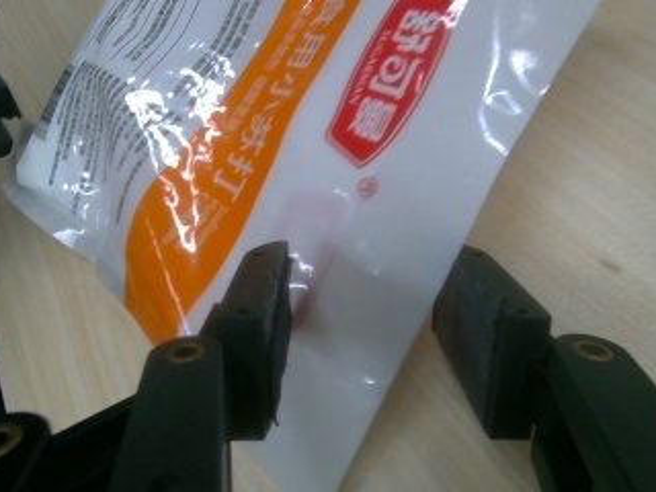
i need the depth for the spot at pixel <242, 216>
Options: 0.061 meters | 0.131 meters
0.131 meters
Work out how far the spot at pixel <341, 392> is from the spot at pixel <394, 339>.
Options: 0.041 meters | 0.019 meters
0.019 meters
Could you estimate how far the spot at pixel <394, 339> is from the camera?
Options: 0.096 meters | 0.022 meters | 0.059 meters | 0.036 meters
0.096 meters
Given the spot at pixel <175, 273> and the spot at pixel <531, 259>, return the one closer to the camera.
Options: the spot at pixel <175, 273> | the spot at pixel <531, 259>
the spot at pixel <531, 259>
How far are the spot at pixel <242, 216> and the spot at pixel <447, 472> from each other?
Options: 0.086 meters | 0.178 meters
0.086 meters
